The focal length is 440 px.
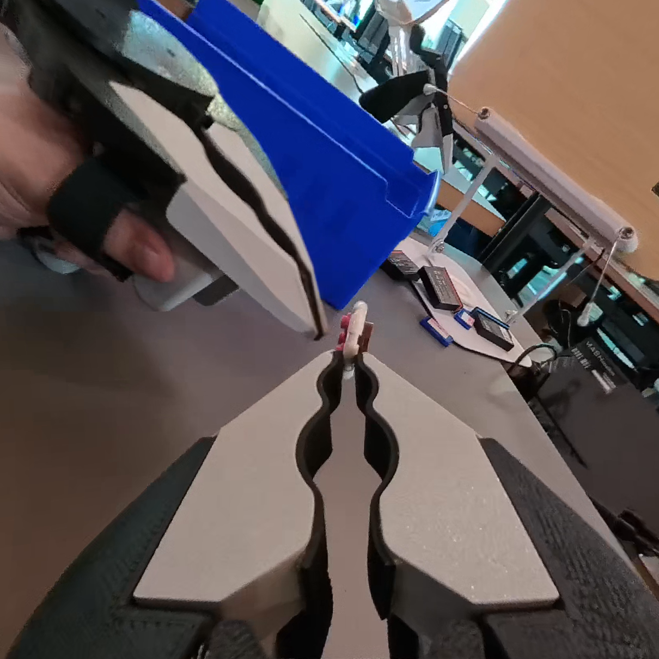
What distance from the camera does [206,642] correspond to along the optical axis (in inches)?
2.17

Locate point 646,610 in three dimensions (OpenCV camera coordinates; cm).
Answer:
(4.6, 4.0, 5.5)

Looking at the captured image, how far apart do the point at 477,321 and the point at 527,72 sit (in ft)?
0.842

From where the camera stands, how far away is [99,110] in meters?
0.145

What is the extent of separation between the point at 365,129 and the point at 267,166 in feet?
1.023

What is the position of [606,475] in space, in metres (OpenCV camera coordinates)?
(0.300, 0.160, 0.439)

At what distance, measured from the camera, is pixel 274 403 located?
10.6 centimetres

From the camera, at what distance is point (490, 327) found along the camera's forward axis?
1.643 ft

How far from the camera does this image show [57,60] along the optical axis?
144mm

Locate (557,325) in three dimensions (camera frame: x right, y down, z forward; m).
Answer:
(1.187, 0.003, 2.230)

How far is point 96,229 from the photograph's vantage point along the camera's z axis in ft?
0.542

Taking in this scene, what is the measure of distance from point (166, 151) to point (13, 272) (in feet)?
0.396

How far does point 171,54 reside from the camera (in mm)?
200

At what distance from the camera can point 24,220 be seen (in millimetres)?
185

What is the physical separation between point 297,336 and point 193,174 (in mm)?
165

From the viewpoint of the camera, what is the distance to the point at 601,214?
0.426 metres
